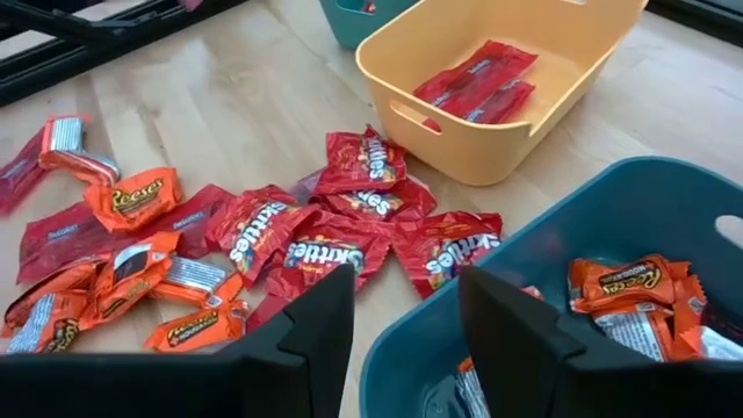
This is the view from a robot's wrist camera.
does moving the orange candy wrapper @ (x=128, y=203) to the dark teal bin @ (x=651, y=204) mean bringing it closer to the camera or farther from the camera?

Closer.

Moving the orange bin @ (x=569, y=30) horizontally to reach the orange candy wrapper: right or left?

Left.

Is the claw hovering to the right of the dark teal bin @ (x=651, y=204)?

No.

